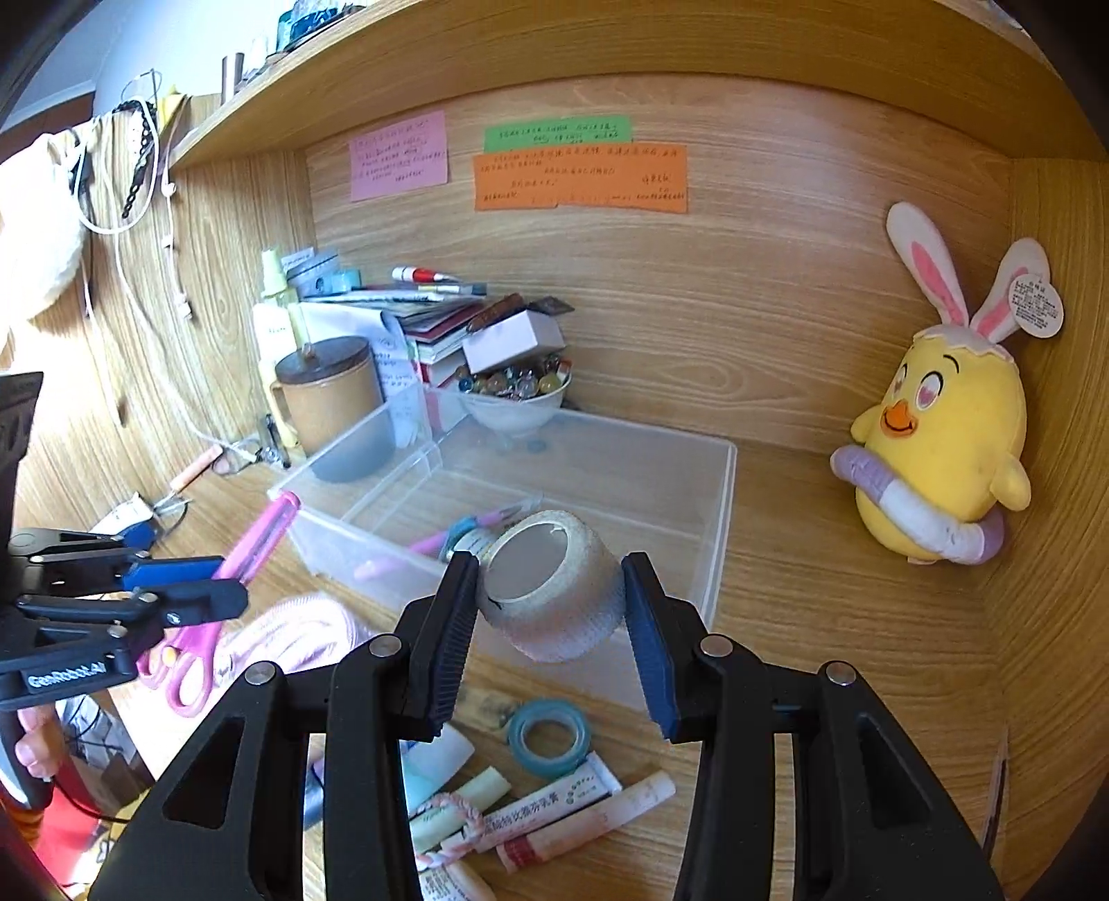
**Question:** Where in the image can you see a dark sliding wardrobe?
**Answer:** not found

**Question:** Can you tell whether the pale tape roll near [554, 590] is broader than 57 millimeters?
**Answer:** nope

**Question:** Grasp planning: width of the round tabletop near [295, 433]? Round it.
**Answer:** no round tabletop in this image

